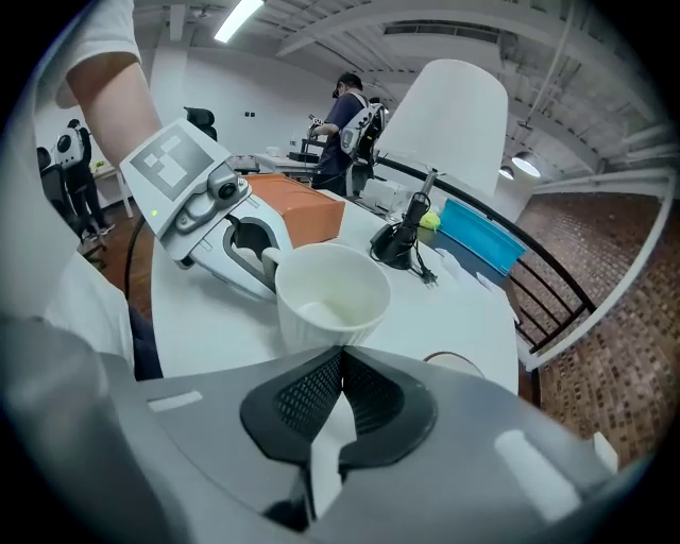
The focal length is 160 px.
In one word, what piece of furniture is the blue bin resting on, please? Table
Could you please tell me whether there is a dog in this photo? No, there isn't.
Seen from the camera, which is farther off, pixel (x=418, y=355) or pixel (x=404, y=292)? pixel (x=404, y=292)
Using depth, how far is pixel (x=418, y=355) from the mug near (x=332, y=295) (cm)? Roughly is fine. approximately 14 cm
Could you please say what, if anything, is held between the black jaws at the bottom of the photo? Nothing visible
